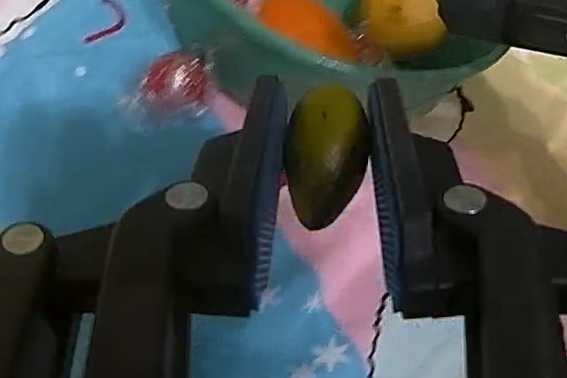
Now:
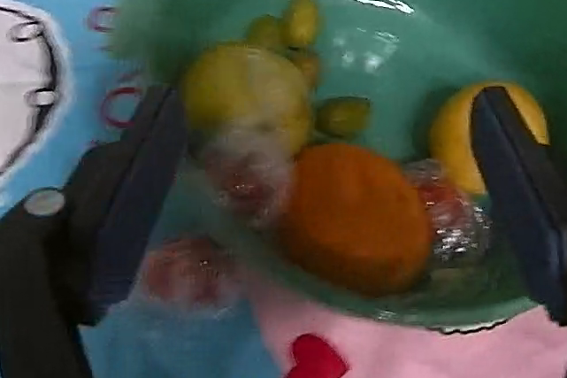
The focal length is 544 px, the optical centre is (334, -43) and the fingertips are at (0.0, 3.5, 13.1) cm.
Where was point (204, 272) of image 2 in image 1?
[193, 74]
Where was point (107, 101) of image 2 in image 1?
out of view
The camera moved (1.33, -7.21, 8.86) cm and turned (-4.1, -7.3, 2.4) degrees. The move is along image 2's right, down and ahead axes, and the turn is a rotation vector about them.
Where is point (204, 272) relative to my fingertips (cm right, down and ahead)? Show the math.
Same point in image 1: (193, 74)
Lens distortion: too large to triangulate
Depth: about 16.0 cm
Right of the camera: about -4.4 cm
Down from the camera: about 10.8 cm
Offset = (right, down, depth) - fingertips = (-4.4, 10.8, 16.0) - (0.0, 3.5, 13.1) = (-4.4, 7.3, 2.9) cm
Would the fingertips close on that exact spot? no
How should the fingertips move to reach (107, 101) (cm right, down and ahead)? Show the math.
Same point in image 1: out of view, so can't triangulate
Depth: about 22.5 cm
Right of the camera: about -10.3 cm
Down from the camera: about 6.5 cm
Offset = (right, down, depth) - fingertips = (-10.3, 6.5, 22.5) - (0.0, 3.5, 13.1) = (-10.3, 3.0, 9.4) cm
Would the fingertips close on that exact spot? no
